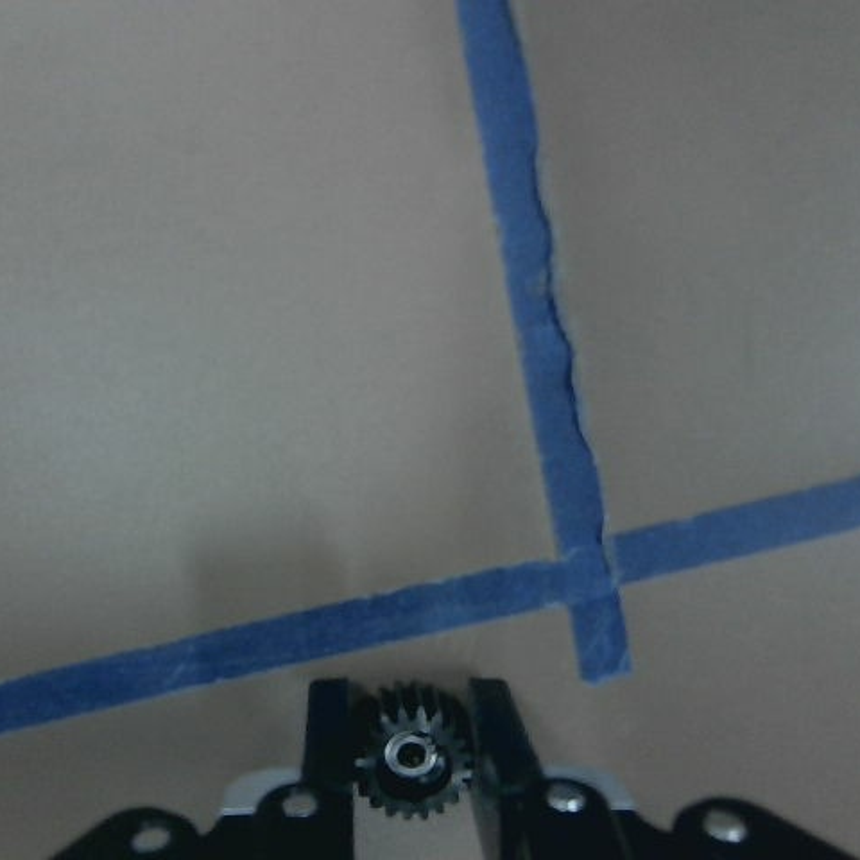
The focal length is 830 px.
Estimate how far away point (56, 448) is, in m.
0.146
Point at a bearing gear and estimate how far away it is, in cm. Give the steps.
Location: (407, 733)
Edges: (413, 685), (413, 814)
Size in pixels = 814 - 685 = 129 px
True size: about 2.2 cm
Depth = focal length * true size / size in pixels = 830 * 2.2 / 129 = 14.2 cm
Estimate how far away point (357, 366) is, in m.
0.145
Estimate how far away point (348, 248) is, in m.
0.142
